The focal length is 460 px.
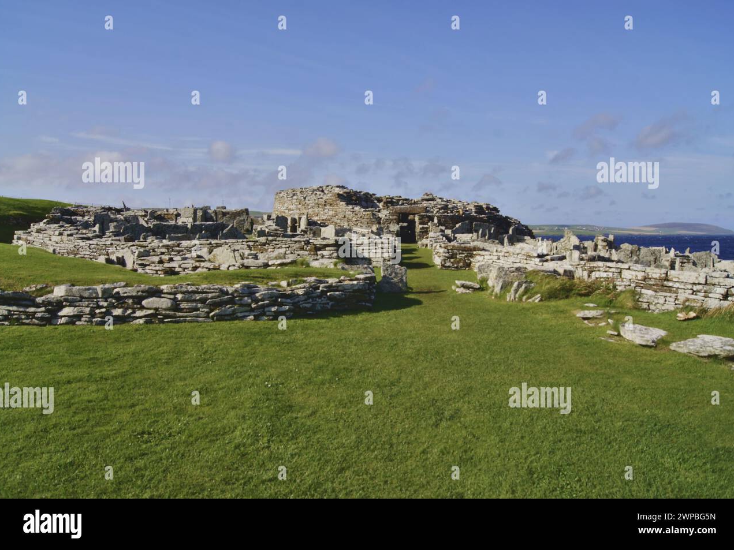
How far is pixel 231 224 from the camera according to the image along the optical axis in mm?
33089

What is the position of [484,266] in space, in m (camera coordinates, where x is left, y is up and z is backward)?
(-5.15, 0.38, -19.85)

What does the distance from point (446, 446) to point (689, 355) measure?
7.62 m

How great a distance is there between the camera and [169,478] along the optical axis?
636 centimetres

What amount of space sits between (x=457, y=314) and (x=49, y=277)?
11.9 m

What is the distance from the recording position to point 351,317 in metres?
13.9

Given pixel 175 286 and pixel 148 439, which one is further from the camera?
pixel 175 286

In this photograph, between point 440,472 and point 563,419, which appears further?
point 563,419

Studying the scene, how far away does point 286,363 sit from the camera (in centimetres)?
1020

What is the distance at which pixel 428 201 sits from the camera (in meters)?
42.3

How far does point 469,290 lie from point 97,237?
2054cm

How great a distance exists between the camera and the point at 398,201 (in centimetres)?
4301

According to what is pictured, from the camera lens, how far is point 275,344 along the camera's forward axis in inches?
445

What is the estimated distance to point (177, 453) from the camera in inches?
272

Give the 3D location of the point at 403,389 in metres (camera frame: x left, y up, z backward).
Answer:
(-0.74, -2.31, -9.21)

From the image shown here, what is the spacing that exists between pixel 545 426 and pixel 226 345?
717cm

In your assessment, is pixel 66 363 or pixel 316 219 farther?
pixel 316 219

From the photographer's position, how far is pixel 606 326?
13093 millimetres

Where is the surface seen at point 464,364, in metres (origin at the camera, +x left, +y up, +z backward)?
(-2.26, -2.09, -10.59)

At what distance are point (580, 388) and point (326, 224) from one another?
3223 cm

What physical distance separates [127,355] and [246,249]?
1239cm
